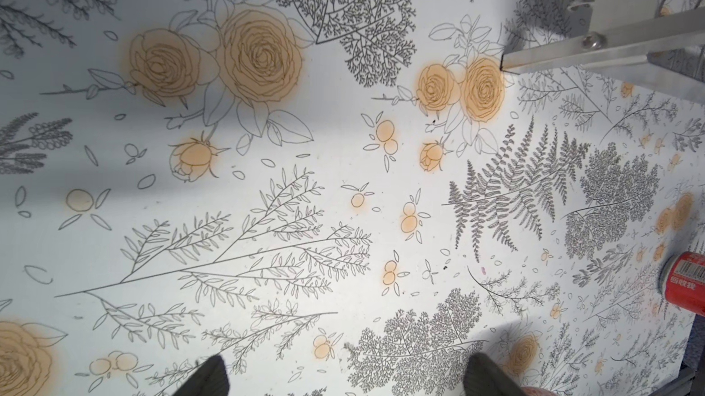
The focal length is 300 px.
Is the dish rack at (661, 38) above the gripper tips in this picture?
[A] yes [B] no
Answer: A
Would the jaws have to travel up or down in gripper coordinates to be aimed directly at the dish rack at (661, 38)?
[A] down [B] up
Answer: B
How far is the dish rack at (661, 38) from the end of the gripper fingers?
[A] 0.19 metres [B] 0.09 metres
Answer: A
